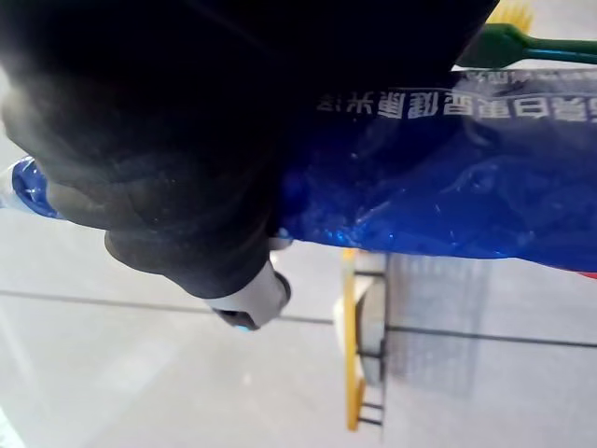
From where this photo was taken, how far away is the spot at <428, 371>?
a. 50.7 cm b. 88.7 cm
a
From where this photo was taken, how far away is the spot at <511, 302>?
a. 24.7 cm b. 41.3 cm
b
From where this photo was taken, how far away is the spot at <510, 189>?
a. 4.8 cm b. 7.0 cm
b
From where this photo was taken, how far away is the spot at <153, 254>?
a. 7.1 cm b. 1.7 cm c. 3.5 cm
a
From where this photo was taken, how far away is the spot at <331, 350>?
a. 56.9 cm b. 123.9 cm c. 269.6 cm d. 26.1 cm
a
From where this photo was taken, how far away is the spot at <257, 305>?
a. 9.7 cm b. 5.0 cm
a
